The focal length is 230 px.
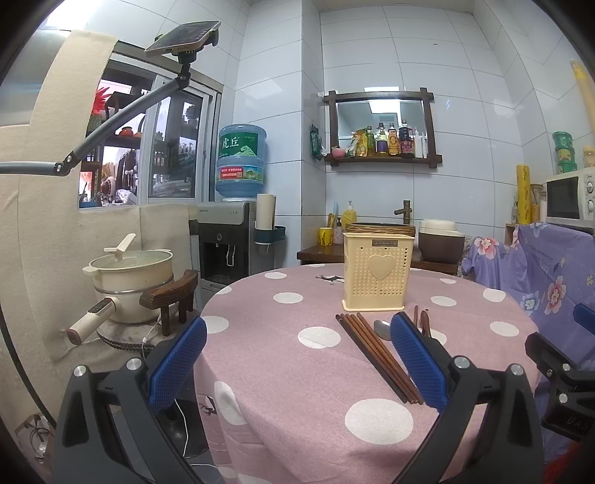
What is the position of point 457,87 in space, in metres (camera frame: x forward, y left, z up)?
(0.992, -1.126, 1.151)

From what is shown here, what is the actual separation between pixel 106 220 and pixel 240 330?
0.792 m

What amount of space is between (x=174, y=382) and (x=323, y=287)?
549 mm

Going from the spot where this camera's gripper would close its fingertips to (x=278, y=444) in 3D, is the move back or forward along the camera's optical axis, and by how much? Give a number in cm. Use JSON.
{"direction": "forward", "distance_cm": 3.6}

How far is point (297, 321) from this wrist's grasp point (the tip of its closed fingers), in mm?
296

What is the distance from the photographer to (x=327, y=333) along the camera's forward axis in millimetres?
365

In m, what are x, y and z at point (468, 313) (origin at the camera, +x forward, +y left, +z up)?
(0.385, -0.373, -0.139)

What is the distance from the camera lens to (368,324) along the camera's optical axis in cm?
38.2

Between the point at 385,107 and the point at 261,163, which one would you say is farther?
the point at 385,107

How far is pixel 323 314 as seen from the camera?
1.447 ft

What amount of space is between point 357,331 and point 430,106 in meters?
1.567

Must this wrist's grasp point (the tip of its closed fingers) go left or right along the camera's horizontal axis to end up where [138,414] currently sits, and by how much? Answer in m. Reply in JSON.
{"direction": "left", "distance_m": 0.046}

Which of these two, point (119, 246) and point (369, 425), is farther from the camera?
point (119, 246)

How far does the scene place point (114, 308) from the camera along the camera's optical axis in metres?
0.436

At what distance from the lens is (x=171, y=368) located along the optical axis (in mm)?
71

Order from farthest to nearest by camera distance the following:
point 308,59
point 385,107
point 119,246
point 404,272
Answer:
1. point 385,107
2. point 308,59
3. point 119,246
4. point 404,272

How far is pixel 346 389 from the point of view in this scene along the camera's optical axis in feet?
0.746

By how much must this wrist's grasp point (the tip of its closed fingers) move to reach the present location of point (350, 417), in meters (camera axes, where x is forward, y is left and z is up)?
(0.052, -0.053, -0.135)

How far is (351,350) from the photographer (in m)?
0.311

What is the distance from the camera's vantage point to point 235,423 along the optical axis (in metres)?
0.210

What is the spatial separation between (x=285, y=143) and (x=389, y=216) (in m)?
0.791

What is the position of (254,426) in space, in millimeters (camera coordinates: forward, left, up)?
(187, 47, -187)

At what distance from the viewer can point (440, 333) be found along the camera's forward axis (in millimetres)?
331

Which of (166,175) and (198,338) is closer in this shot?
(198,338)

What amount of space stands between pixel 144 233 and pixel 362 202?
1.283 meters

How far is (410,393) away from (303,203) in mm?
1106

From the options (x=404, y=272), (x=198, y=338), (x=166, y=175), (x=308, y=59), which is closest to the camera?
(x=198, y=338)
